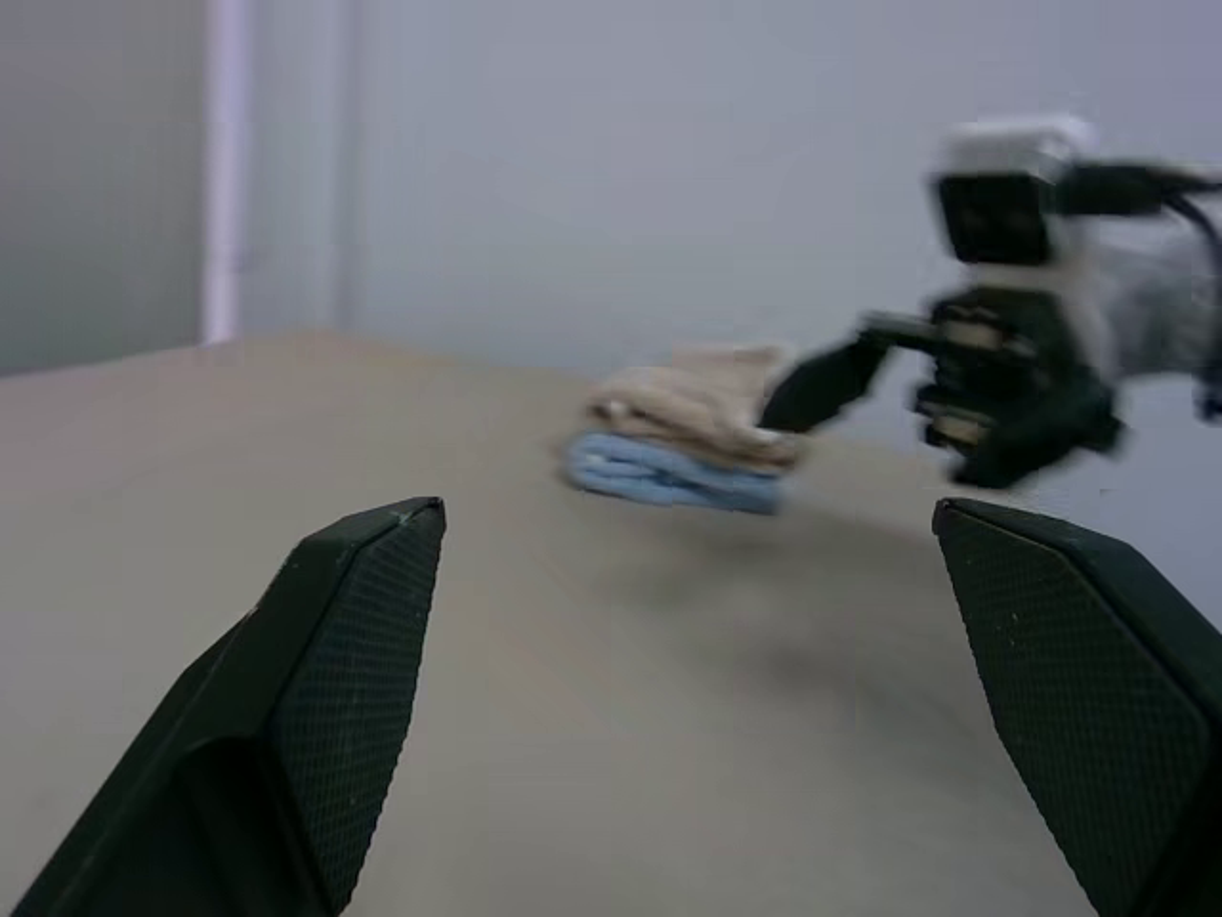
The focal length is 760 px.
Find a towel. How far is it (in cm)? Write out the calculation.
Location: (604, 463)
Opposite edges: (567, 453), (778, 506)
Apparent size = sqrt((778 - 567)**2 + (506 - 453)**2) = 218 px
Actual size ~ 14.2 cm
Distance = focal length * actual size / apparent size = 760 * 14.2 / 218 = 49.5 cm
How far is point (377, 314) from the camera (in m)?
0.920
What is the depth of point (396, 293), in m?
0.906
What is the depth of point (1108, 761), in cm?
6.8
